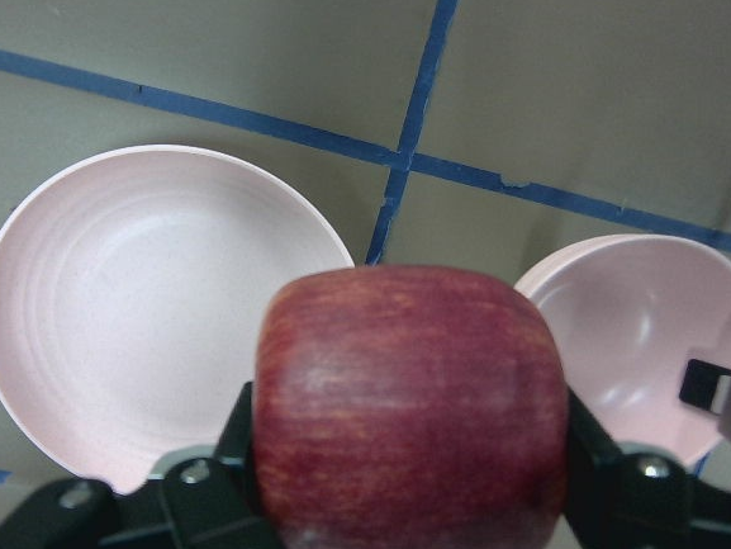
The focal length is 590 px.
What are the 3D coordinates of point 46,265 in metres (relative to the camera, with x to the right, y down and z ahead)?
(-0.167, -0.005, 0.308)

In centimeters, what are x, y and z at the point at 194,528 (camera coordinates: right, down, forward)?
(-2.5, 3.7, 8.7)

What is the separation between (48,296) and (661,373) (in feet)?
1.090

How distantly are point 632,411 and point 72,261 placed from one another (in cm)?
31.2

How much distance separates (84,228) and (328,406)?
0.785 ft

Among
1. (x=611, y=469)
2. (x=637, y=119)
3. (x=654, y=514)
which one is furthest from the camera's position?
(x=637, y=119)

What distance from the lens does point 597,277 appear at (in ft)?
1.048

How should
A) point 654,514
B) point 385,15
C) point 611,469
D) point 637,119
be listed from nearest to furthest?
point 654,514
point 611,469
point 385,15
point 637,119

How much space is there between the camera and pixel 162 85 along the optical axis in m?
0.296

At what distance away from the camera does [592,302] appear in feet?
1.088

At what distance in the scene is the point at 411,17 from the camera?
0.294 metres

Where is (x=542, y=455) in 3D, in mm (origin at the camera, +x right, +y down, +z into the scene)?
(36, 37, 121)

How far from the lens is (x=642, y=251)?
0.964 ft

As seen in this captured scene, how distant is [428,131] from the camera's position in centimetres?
31.0

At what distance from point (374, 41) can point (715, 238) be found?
0.222 meters

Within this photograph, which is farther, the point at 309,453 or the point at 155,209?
the point at 155,209

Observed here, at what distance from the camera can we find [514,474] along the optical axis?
118mm

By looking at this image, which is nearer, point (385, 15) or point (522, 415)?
point (522, 415)

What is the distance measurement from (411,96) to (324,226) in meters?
0.082

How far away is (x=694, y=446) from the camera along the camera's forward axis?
0.948ft

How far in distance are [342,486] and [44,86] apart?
27.3cm

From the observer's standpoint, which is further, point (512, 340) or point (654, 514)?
point (512, 340)

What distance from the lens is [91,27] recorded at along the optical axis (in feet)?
0.938
